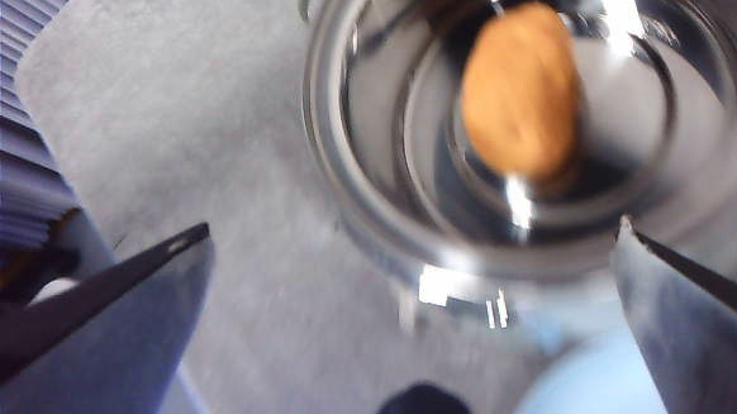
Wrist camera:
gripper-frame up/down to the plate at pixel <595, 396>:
Down by 17.1 cm
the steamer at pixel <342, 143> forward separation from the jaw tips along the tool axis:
15.5 cm
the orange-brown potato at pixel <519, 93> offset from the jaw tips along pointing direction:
15.6 cm
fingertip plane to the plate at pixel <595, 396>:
11.7 cm
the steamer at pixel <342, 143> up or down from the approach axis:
Down
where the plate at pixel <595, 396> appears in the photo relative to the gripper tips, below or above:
Below
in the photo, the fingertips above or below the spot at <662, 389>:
Above
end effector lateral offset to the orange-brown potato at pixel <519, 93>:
Right by 5.3 cm
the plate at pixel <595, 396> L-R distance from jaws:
Right by 9.6 cm
